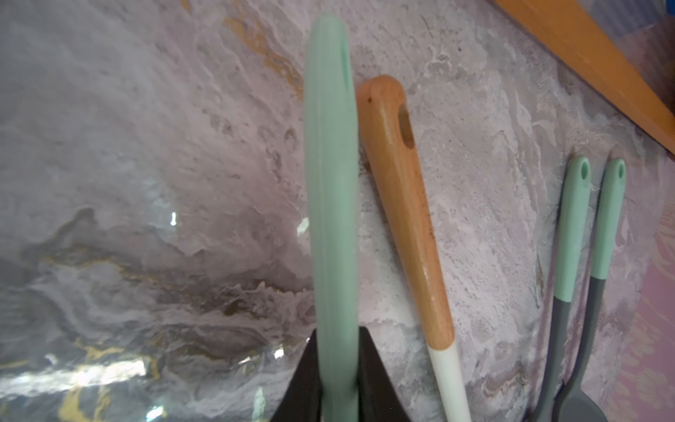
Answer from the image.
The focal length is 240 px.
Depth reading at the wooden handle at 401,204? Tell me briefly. Around 10.0 centimeters.
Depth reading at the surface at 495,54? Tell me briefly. Around 13.4 centimeters.
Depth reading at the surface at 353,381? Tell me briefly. Around 6.8 centimeters.
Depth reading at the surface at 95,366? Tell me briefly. Around 7.2 centimeters.
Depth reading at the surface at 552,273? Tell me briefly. Around 20.7 centimeters.
